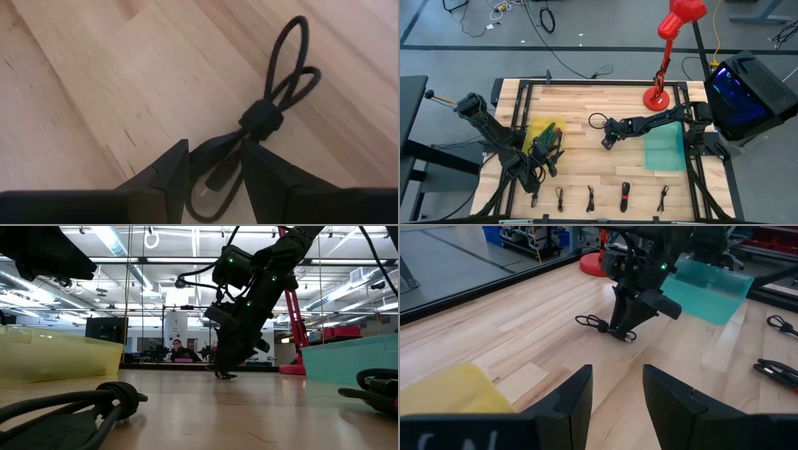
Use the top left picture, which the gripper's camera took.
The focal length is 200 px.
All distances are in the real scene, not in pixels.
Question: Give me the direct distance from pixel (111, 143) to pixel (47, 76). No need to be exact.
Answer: about 74mm

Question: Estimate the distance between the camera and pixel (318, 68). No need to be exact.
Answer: about 116mm

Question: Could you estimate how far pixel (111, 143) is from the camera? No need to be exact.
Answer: about 132mm

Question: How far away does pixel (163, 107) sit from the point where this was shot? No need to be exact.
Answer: about 129mm

